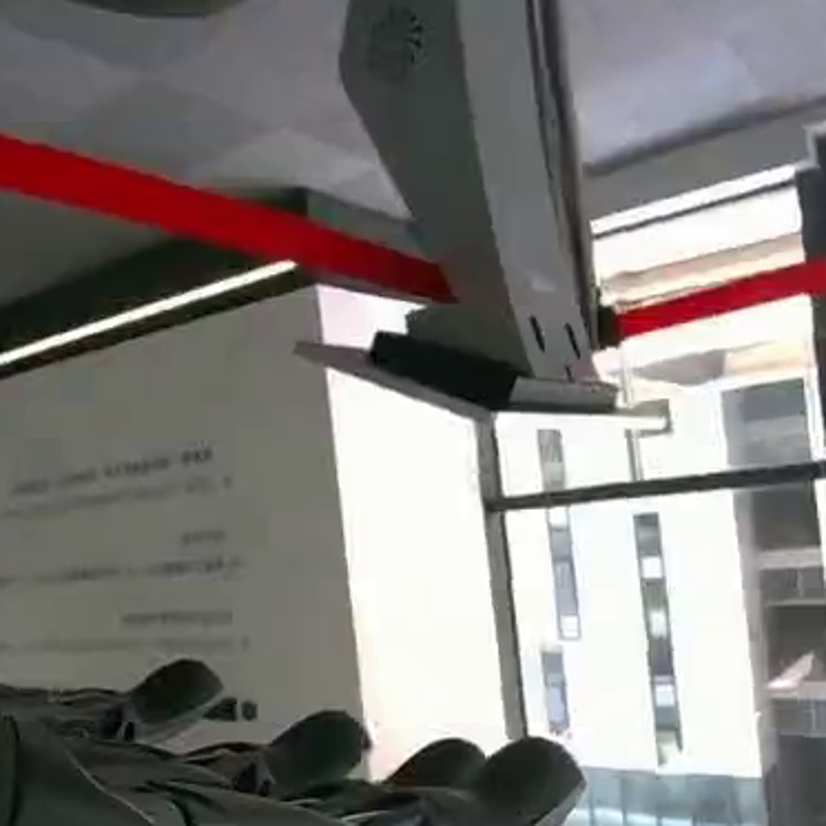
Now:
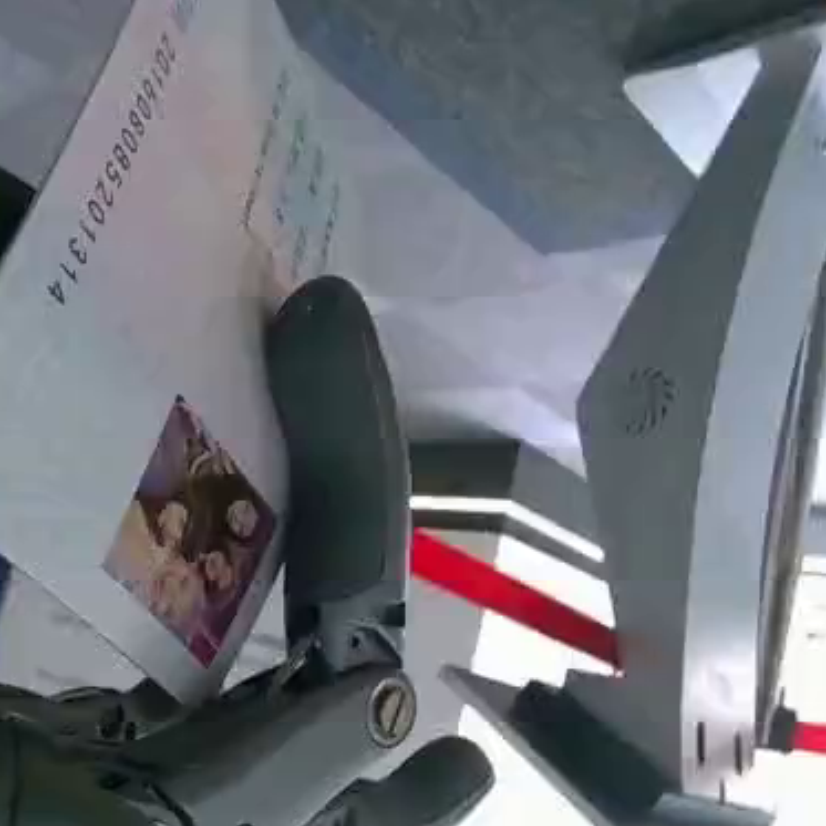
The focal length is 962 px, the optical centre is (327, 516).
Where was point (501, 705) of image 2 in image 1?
[358, 355]
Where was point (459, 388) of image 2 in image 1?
[236, 146]
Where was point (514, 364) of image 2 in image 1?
[270, 103]
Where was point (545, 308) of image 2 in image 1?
[285, 27]
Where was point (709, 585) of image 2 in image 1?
[505, 193]
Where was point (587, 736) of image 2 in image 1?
[441, 358]
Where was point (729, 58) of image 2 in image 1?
out of view
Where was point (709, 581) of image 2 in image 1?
[504, 189]
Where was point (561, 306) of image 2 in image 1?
[299, 19]
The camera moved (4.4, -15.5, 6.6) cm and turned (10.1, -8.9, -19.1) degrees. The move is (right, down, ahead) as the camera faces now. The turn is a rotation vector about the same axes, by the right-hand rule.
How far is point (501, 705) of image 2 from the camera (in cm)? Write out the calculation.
Same point in image 1: (358, 355)
Lens distortion: small
Corrected for the turn = (358, 355) rotated by (-10.1, 8.9, 19.1) degrees = (529, 566)
Disparity in y = 566 - 705 = -139 px
Pixels from centre = 566 - 516 = 50 px
Depth = (focal length * move down - pixels from centre * move ahead) / disparity = (962 * (-15.5) - 50 * 6.6) / (-139) = (-14911 - 330) / (-139) = -15241 / (-139) = 109.6 cm
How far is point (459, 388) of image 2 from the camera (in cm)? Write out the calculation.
Same point in image 1: (236, 146)
Lens distortion: small
Corrected for the turn = (236, 146) rotated by (-10.1, 8.9, 19.1) degrees = (478, 341)
Disparity in y = 341 - 388 = -47 px
Pixels from centre = 341 - 516 = -175 px
Depth = (focal length * move down - pixels from centre * move ahead) / disparity = (962 * (-15.5) - (-175) * 6.6) / (-47) = (-14911 - (-1155)) / (-47) = -13756 / (-47) = 292.7 cm
